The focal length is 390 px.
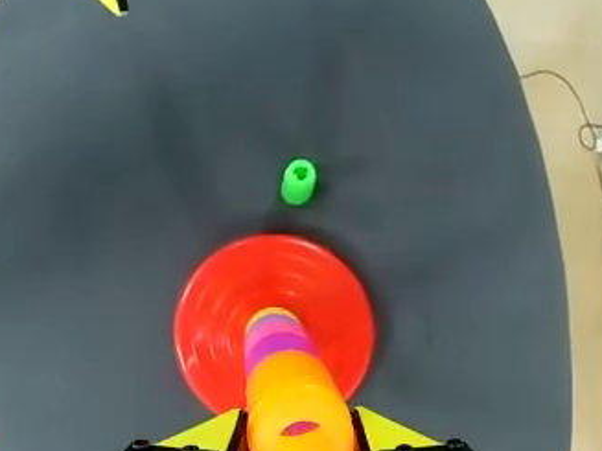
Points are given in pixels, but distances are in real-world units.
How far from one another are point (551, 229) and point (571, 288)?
1017 mm

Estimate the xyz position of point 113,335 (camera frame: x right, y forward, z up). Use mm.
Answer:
(-173, 316, -96)

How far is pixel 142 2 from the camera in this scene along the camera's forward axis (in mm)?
377

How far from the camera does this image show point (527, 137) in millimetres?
385

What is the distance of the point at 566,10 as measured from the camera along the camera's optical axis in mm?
1350

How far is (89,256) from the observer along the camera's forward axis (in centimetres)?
32.6

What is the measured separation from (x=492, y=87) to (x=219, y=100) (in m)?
0.300

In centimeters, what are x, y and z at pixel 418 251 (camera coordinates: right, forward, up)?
(11.0, 35.2, -2.3)

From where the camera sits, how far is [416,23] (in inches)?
15.69

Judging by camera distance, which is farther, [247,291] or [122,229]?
[122,229]

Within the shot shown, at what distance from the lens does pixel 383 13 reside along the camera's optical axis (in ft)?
1.301

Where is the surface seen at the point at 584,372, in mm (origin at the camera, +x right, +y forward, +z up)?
(1035, 1064, -503)

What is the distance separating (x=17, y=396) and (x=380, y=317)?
38.0 cm

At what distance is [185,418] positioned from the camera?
30.9 cm

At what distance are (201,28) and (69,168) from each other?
20.0 centimetres

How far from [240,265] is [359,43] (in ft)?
0.874

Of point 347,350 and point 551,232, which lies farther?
point 551,232

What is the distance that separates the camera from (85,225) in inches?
13.02

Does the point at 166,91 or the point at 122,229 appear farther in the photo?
the point at 166,91

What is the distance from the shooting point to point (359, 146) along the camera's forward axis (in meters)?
0.365

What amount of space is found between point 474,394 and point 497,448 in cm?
7.7
